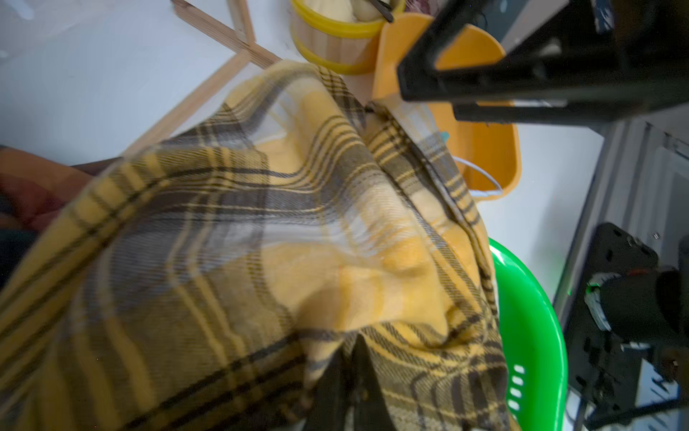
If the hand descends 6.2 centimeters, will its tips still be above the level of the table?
Yes.
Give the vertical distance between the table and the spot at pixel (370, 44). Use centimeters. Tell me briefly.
Its height is 4.4 centimeters.
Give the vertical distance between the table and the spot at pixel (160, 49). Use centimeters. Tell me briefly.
Its height is 0.0 centimeters.
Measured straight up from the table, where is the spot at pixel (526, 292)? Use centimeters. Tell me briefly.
Its height is 9.4 centimeters.
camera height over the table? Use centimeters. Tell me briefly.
It's 26.2 centimeters up.
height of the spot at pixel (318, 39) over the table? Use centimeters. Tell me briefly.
Its height is 4.5 centimeters.
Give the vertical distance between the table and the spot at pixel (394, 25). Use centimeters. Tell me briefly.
It's 6.2 centimeters up.
